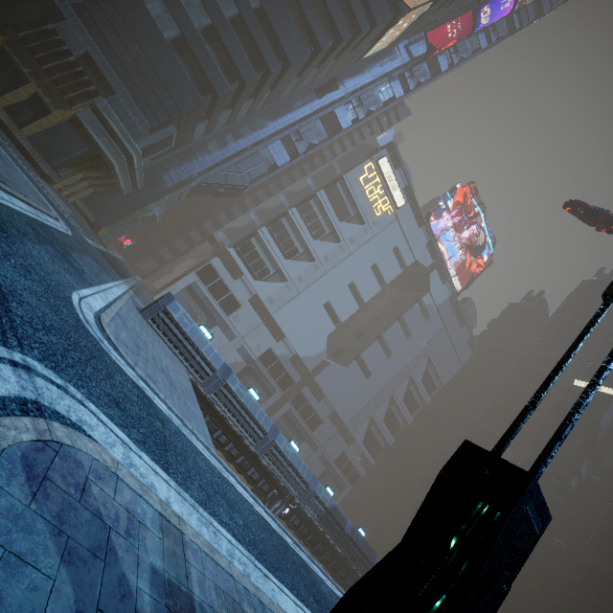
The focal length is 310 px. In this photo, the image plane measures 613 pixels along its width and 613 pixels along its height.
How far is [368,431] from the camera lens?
60.2 m

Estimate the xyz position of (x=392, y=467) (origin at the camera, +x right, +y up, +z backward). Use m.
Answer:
(18.06, -34.00, -64.56)

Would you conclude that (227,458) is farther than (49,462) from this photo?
Yes

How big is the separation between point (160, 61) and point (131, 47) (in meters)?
1.98

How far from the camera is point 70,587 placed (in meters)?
2.25

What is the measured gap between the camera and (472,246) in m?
67.8

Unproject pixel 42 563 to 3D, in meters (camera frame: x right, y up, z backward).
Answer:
(-1.88, -1.84, -2.19)

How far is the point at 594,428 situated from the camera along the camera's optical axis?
50.5 metres

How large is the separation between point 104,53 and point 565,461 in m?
75.6

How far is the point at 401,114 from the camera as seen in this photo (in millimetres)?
73500

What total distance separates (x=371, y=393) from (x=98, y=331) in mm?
56550

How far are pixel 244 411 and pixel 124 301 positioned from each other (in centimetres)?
1028

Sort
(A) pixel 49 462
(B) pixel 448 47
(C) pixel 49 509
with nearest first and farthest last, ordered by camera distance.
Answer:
(C) pixel 49 509 → (A) pixel 49 462 → (B) pixel 448 47

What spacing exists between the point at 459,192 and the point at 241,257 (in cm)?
4840

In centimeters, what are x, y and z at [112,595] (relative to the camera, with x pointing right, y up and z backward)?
(-160, -238, -252)

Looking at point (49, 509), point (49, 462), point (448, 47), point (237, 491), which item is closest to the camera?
point (49, 509)

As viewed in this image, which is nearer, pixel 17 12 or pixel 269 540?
pixel 269 540

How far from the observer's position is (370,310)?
228ft

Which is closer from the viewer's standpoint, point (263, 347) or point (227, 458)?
point (227, 458)

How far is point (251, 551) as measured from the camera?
6.18 metres

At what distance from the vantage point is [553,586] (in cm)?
4116

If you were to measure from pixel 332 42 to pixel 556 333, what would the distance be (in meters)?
75.7

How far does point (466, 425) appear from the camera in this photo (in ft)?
218
